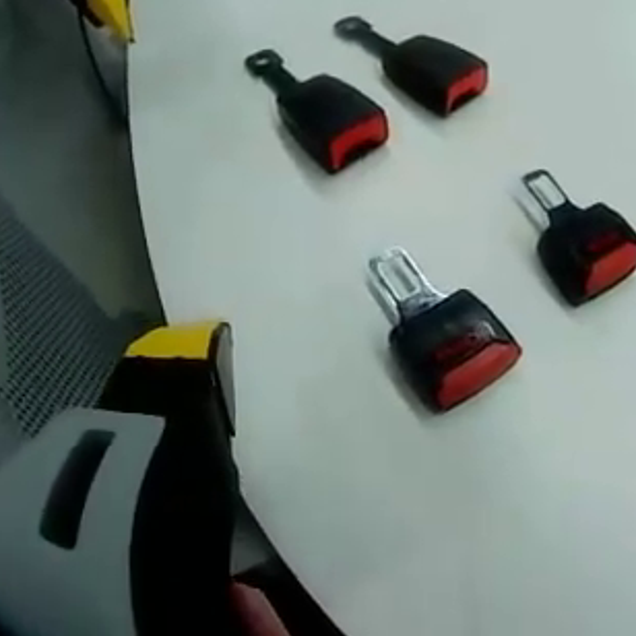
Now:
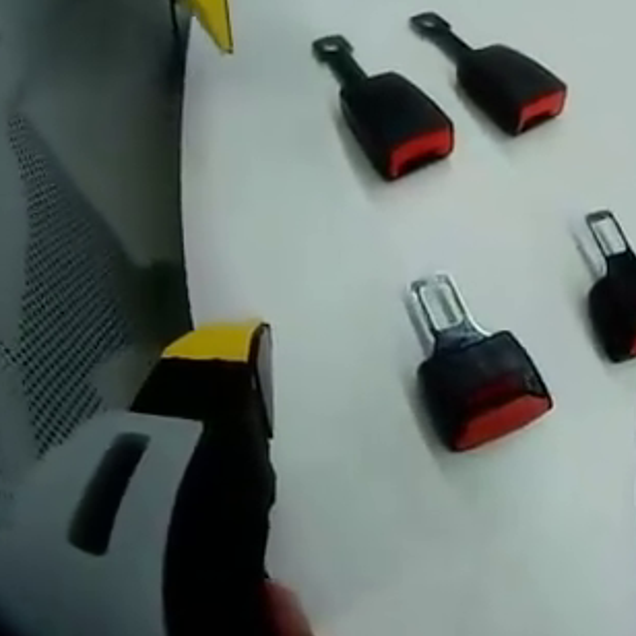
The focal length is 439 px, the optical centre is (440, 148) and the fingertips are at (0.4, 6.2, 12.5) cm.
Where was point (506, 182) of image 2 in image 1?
[443, 158]
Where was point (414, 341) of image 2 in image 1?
[379, 314]
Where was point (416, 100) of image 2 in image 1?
[347, 95]
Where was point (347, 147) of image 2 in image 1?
[289, 148]
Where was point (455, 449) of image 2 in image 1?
[438, 409]
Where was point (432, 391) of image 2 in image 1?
[406, 357]
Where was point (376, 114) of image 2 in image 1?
[313, 114]
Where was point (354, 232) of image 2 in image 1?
[306, 225]
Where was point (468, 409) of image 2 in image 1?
[442, 367]
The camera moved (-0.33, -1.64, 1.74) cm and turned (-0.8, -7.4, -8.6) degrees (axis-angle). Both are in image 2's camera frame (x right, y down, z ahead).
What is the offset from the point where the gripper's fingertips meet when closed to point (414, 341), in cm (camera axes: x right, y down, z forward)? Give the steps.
Match in image 1: (379, 314)
Lens distortion: too large to triangulate
Estimated depth ≈ 20.5 cm
Right of the camera ≈ -1.3 cm
Down from the camera ≈ 9.7 cm
From the fingertips = (right, down, depth) − fingertips = (-1.3, 9.7, 20.5) − (0.4, 6.2, 12.5) = (-1.7, 3.5, 8.0) cm
Between the fingers? no
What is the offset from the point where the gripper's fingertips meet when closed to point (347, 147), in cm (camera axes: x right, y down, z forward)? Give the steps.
Match in image 1: (289, 148)
Lens distortion: small
With the camera's turn undone = (289, 148) rotated by (0.8, 7.4, 8.6) degrees = (352, 124)
Shift in y = 124 − 147 = -23 px
Pixels from centre = 124 − 148 = -24 px
Depth = (focal length × move down − pixels from centre × move ahead) ÷ shift = (439 × (-1.64) − (-24) × 1.74) ÷ (-23) = (-719.96 − (-41.76)) ÷ (-23) = -678.2 ÷ (-23) = 29.5 cm
Right of the camera = (x − centre x) × depth ÷ focal length = (347 − 440) × 29.5 ÷ 439 = -6.2 cm
Down from the camera = (y − centre y) × depth ÷ focal length = (147 − 148) × 29.5 ÷ 439 = -0.1 cm
From the fingertips = (right, down, depth) − fingertips = (-6.2, -0.1, 29.5) − (0.4, 6.2, 12.5) = (-6.6, -6.3, 17.0) cm
Between the fingers? no
